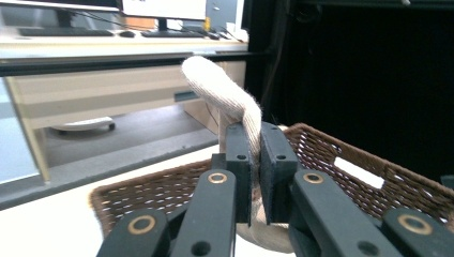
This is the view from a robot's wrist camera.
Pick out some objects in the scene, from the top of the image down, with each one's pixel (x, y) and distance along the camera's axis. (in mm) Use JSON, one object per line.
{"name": "black keyboard", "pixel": [57, 31], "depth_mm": 1278}
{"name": "black computer mouse", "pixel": [126, 33], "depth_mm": 1429}
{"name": "black keyboard", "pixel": [145, 33], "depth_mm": 1508}
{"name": "office desk", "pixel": [42, 101], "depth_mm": 1138}
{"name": "brown wicker basket", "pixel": [167, 190], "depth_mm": 316}

